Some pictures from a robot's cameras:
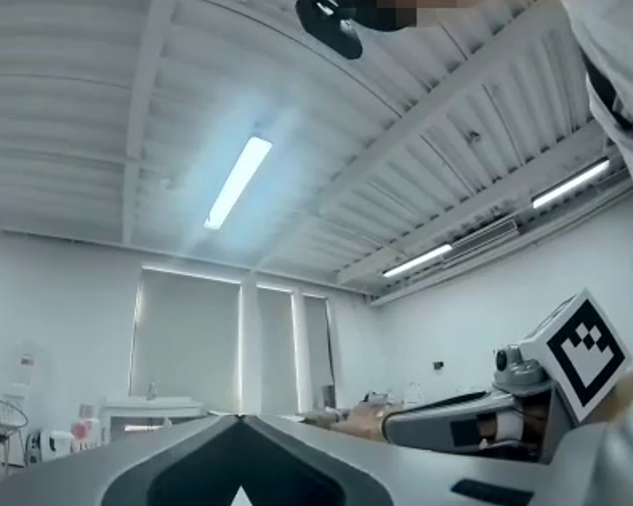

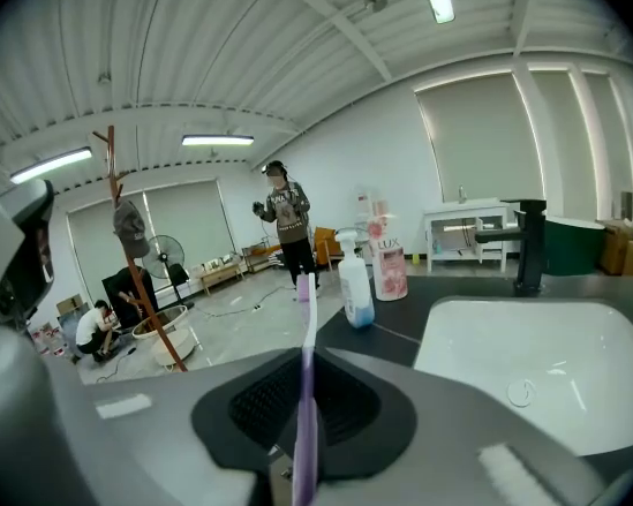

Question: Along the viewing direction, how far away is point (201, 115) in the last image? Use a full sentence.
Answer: The distance between the lens and point (201, 115) in the last image is 1.78 m.

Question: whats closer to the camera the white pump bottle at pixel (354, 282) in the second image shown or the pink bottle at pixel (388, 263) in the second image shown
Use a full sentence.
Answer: Checking the white pump bottle at pixel (354, 282) in the second image shown against the pink bottle at pixel (388, 263) in the second image shown, the one with less depth is the white pump bottle.

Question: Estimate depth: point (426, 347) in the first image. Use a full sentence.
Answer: The depth of point (426, 347) in the first image is 4.58 m.

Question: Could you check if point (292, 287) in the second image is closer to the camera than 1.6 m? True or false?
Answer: False

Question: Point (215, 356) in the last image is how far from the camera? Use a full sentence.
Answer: The distance from the camera to point (215, 356) in the last image is 1.36 m.

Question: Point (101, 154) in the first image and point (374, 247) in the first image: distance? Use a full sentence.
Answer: The vector from point (101, 154) in the first image to point (374, 247) in the first image has a length of 3.84 m.

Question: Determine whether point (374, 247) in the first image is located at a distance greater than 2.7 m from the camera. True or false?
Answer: True

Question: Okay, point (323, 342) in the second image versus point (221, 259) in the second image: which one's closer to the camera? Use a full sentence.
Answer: Comparing point (323, 342) in the second image with point (221, 259) in the second image, the nearer to the camera is point (323, 342) in the second image.

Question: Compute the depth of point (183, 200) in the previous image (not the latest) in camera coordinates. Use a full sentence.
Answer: Point (183, 200) in the previous image (not the latest) sits 2.38 m from the camera.

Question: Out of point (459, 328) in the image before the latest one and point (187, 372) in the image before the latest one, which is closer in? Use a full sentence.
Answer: Of point (459, 328) in the image before the latest one and point (187, 372) in the image before the latest one, the shallower in depth is point (187, 372) in the image before the latest one.

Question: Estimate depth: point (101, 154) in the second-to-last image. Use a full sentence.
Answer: Point (101, 154) in the second-to-last image has a depth from the camera of 1.58 m.

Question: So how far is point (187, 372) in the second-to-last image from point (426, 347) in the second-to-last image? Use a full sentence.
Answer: The estimated distance from point (426, 347) in the second-to-last image to point (187, 372) in the second-to-last image is 4.39 m.

